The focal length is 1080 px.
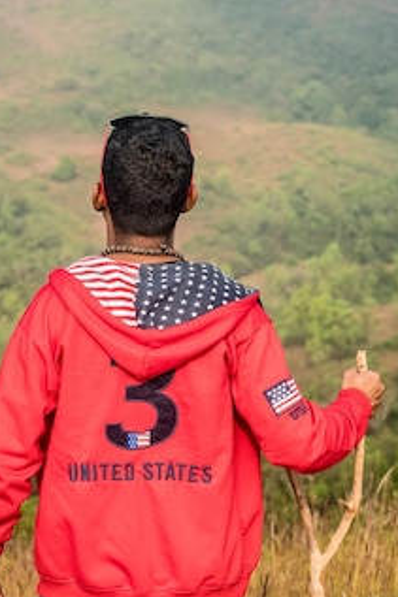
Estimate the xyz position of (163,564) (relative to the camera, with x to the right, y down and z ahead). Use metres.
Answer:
(-0.06, 0.43, 1.71)

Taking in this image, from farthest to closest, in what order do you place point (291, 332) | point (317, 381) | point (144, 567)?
point (291, 332)
point (317, 381)
point (144, 567)

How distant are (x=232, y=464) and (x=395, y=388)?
52622 millimetres

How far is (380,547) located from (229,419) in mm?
1938

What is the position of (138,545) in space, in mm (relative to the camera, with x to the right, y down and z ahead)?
(-97, 398, 1707)

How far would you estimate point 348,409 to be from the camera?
1883mm

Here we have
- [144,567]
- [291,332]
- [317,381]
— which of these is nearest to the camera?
[144,567]

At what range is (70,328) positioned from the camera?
5.81 ft

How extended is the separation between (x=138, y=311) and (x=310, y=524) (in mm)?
444

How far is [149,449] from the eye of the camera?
1.73 metres

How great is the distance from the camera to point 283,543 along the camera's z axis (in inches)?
219

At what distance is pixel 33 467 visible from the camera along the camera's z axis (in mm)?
1783

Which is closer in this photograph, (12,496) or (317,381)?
(12,496)

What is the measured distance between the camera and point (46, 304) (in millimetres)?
1790

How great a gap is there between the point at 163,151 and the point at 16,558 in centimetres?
505

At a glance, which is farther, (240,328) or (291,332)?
(291,332)

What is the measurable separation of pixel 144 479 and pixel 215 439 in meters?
0.14

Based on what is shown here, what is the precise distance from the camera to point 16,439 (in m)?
1.75

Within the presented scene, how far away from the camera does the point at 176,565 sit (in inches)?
67.2

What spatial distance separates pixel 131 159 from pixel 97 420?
0.45m

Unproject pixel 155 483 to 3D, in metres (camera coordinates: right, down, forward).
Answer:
(-0.07, 0.30, 1.72)

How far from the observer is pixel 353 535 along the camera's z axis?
4.47 metres
